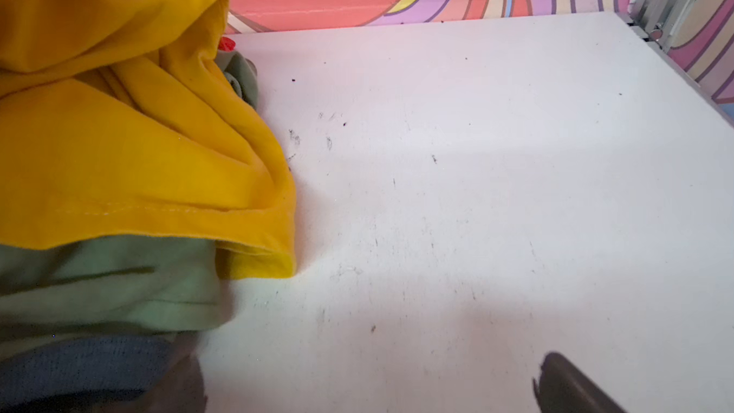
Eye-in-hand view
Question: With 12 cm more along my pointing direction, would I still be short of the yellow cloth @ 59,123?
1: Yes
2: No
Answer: 2

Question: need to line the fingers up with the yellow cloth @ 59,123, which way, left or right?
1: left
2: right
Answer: 1

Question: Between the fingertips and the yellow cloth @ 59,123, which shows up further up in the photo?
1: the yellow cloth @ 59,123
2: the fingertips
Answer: 1

